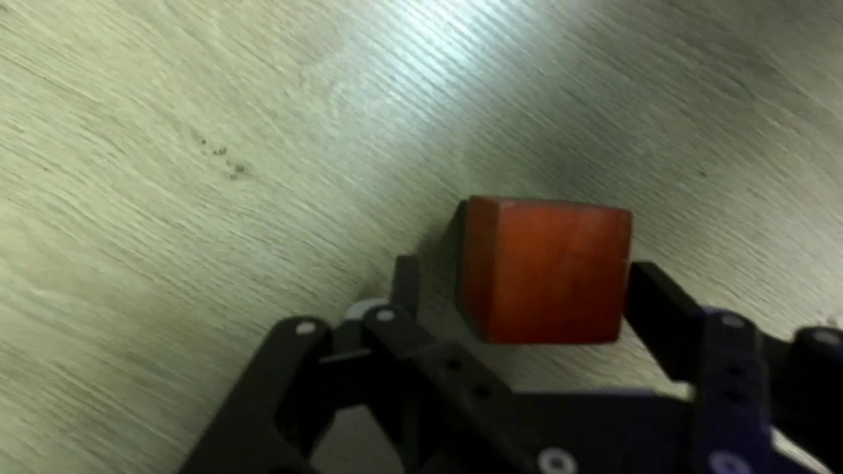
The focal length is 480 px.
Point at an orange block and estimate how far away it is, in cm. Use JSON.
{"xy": [545, 247], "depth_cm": 15.9}
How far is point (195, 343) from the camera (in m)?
0.212
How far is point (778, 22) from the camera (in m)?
0.229
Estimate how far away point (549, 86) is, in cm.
22.0
